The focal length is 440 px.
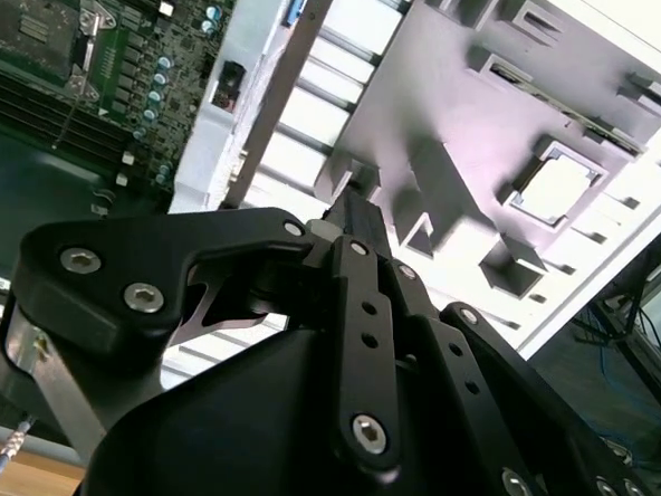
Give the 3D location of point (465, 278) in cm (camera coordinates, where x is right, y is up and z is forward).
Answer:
(13.1, -3.0, 43.5)

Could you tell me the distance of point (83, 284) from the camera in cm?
7.1

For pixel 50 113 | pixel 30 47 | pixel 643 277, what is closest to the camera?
pixel 30 47

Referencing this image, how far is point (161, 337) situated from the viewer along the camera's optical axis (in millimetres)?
72

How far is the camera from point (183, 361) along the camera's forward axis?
48.2 cm

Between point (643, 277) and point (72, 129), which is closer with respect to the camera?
point (72, 129)

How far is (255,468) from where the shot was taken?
6.1 cm

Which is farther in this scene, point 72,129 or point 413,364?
point 72,129

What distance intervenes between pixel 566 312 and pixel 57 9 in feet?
1.674

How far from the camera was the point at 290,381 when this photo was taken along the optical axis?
7.8cm

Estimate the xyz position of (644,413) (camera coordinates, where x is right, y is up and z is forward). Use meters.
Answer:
(1.244, -0.657, 1.763)

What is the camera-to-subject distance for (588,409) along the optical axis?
5.737 ft

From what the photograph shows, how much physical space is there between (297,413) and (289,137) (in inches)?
12.37

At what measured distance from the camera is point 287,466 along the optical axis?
0.063 m

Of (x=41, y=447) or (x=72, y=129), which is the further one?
(x=41, y=447)

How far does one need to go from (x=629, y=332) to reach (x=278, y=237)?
126.8 cm

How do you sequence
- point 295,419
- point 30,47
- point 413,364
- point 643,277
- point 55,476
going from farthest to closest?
point 643,277, point 55,476, point 30,47, point 413,364, point 295,419

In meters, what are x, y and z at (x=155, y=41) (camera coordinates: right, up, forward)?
(-0.124, 0.146, 0.307)

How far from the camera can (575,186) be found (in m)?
0.357

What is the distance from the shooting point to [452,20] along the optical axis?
311 millimetres

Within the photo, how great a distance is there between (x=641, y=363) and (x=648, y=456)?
122.9 cm

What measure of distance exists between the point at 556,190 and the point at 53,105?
40.1cm

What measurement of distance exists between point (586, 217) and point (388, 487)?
402 millimetres
